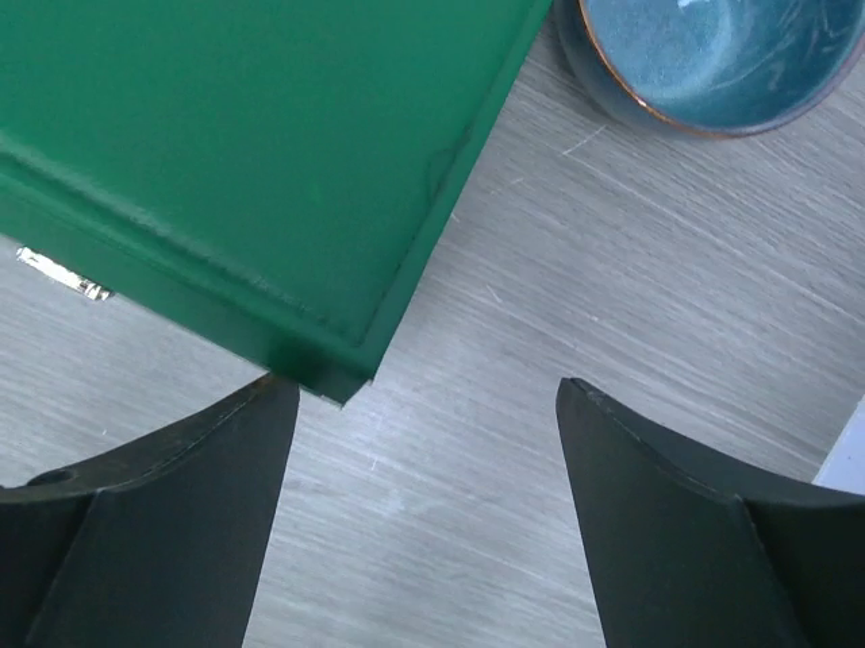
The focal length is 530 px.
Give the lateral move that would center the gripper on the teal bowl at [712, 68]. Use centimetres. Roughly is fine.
15 cm to the right.
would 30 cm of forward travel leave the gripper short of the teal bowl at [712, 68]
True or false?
False.
